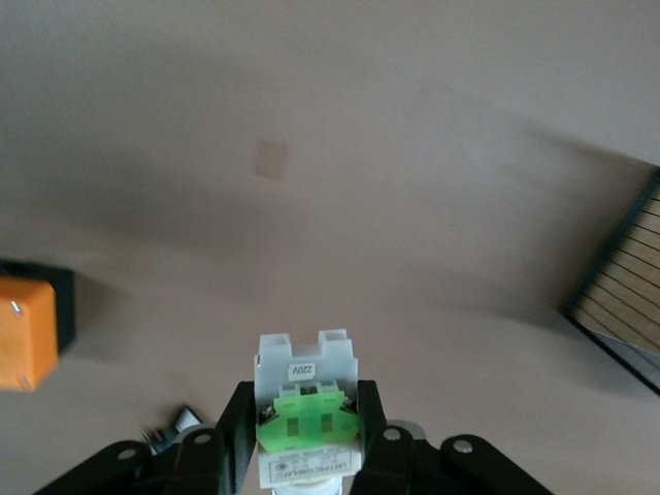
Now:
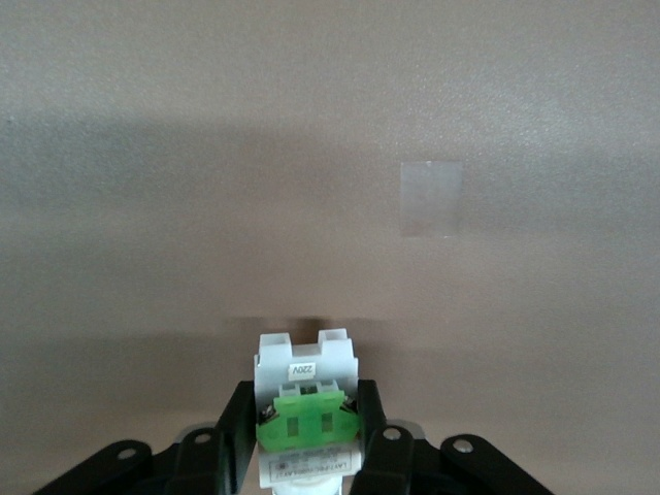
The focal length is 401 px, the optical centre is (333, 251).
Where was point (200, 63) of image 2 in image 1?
[171, 64]
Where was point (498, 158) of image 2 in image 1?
[305, 147]
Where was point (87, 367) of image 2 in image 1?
[80, 197]
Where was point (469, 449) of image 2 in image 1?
on the gripper
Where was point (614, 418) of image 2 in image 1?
[346, 294]
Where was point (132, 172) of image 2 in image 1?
[127, 106]
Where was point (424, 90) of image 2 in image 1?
[274, 106]
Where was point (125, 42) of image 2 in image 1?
[137, 45]
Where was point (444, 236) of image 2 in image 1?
[274, 178]
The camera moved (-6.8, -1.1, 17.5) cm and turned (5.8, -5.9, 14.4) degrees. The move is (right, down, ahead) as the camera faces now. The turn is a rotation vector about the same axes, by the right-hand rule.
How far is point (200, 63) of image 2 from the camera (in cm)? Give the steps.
Same point in image 1: (171, 64)
Lens distortion: small
With the camera's turn undone = (171, 64) rotated by (-5.8, 5.9, -14.4) degrees = (189, 154)
Parallax in y = 154 - 63 = 91 px
Pixels from centre = 154 - 251 = -97 px
Depth = (focal length * move down - pixels from centre * move ahead) / parallax = (401 * (-1.1) - (-97) * 17.5) / 91 = (-441.1 - (-1697.5)) / 91 = 1256.4 / 91 = 13.8 cm
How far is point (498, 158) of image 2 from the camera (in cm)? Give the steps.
Same point in image 1: (305, 147)
Lens distortion: small
With the camera's turn undone = (305, 147) rotated by (-5.8, 5.9, -14.4) degrees = (327, 194)
Parallax in x = 327 - 498 = -171 px
Pixels from centre = 327 - 333 = -6 px
Depth = (focal length * move right - pixels from centre * move ahead) / parallax = (401 * (-6.8) - (-6) * 17.5) / (-171) = (-2726.8 - (-105)) / (-171) = -2621.8 / (-171) = 15.3 cm
